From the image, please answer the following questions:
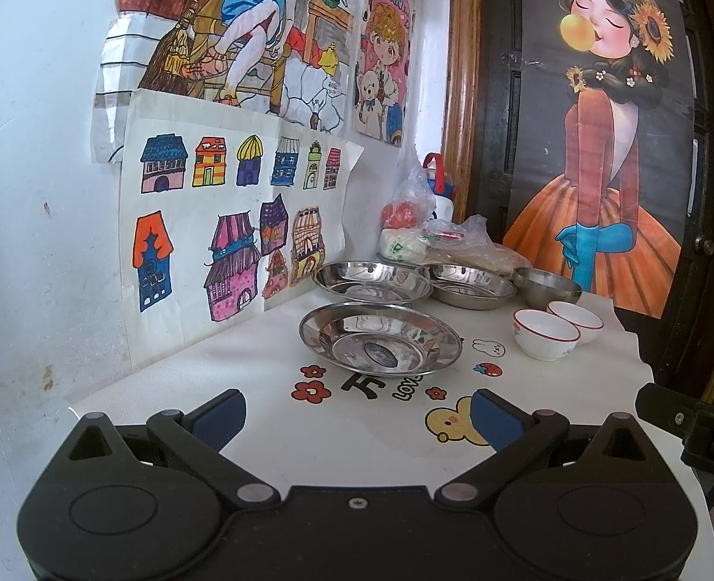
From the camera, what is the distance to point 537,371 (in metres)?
0.337

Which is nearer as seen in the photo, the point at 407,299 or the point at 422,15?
the point at 407,299

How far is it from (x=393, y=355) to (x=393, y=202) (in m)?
0.424

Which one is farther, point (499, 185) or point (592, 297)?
point (499, 185)

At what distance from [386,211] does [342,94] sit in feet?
0.926

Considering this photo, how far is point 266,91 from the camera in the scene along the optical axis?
327 millimetres

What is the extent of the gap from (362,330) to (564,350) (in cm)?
23.5

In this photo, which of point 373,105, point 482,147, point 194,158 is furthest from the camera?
point 482,147

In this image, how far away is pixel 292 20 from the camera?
32.1 centimetres

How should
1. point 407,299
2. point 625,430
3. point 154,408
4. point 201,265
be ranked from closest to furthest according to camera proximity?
point 625,430 < point 154,408 < point 201,265 < point 407,299

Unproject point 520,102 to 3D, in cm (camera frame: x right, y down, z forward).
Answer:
(47.8, -56.0, 84.0)

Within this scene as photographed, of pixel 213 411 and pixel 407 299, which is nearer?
pixel 213 411

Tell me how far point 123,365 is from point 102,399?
3.9 centimetres

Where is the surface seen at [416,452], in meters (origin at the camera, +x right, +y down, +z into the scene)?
(0.041, 0.112, 0.222)

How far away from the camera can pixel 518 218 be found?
0.946 m

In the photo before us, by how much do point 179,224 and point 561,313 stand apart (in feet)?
1.616

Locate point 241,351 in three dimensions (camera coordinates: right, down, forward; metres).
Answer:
(-0.111, 0.057, 0.320)

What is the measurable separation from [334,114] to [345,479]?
1.502 feet

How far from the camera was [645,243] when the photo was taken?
2.564ft

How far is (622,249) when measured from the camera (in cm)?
82.2

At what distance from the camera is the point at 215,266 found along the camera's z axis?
331mm

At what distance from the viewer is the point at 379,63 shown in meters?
0.545

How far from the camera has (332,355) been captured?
1.045 feet
